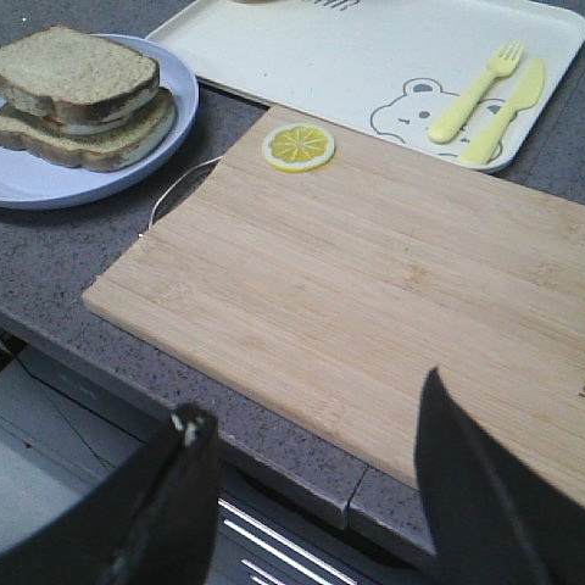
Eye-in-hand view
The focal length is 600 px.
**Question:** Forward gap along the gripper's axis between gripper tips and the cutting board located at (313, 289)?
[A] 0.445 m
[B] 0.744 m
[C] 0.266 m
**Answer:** C

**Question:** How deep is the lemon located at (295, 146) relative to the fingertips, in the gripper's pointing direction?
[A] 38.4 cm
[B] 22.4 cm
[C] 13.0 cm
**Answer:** A

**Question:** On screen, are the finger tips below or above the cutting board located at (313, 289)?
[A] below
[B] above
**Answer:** A

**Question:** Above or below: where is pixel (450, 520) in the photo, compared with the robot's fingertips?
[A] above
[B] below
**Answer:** B

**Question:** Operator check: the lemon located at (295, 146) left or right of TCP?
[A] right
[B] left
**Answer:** B

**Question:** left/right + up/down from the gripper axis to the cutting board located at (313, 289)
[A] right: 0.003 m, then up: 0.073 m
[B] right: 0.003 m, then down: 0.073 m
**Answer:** B

